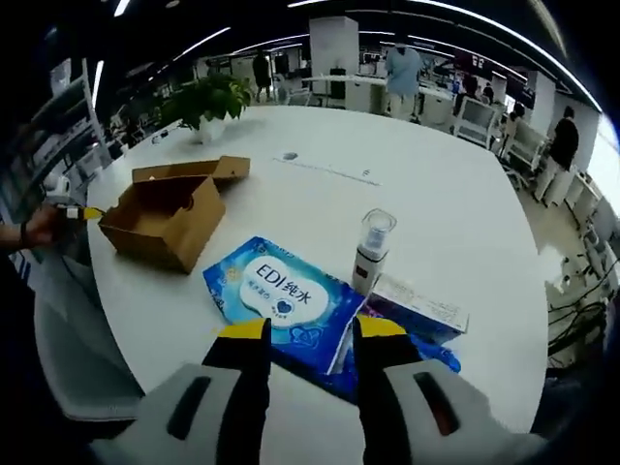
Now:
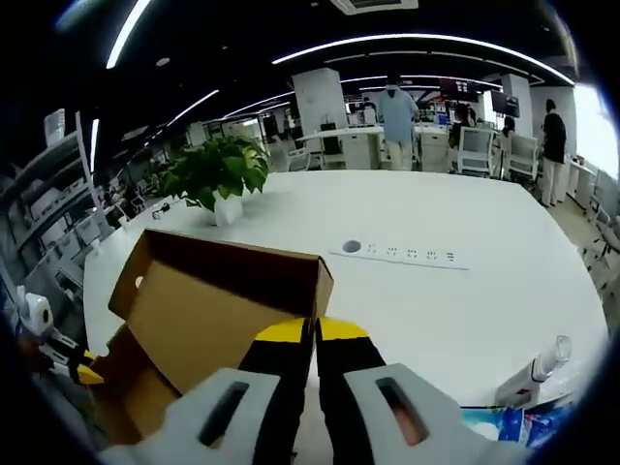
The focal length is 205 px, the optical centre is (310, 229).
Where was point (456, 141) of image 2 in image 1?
[458, 109]
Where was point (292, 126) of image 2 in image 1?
[302, 66]
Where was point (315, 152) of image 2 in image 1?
[319, 94]
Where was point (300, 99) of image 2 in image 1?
[314, 42]
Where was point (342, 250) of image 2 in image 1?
[282, 158]
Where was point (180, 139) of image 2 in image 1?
[187, 73]
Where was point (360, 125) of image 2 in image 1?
[369, 75]
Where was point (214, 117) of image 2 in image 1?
[224, 53]
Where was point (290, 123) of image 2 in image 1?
[301, 64]
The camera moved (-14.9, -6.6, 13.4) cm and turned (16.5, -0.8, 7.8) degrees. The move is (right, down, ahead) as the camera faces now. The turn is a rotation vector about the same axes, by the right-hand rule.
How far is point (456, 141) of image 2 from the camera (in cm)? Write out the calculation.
Match in image 1: (458, 109)
Lens distortion: too large to triangulate
Depth ≈ 172.9 cm
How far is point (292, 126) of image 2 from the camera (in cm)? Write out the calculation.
Match in image 1: (302, 66)
Lens distortion: too large to triangulate
Depth ≈ 505.9 cm
